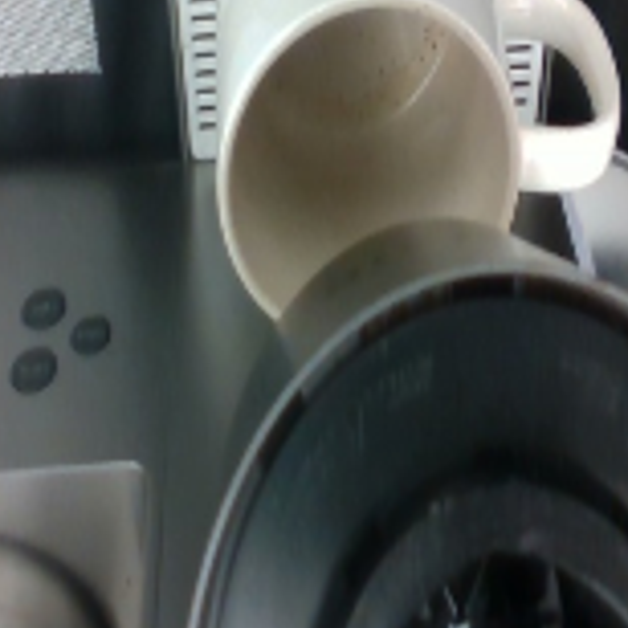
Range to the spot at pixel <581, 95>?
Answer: 425 millimeters
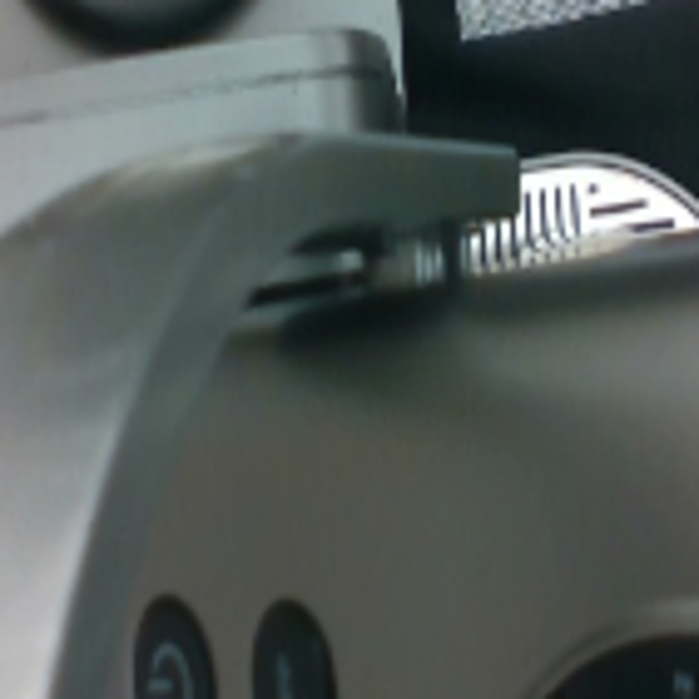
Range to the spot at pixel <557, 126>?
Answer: 463 millimeters
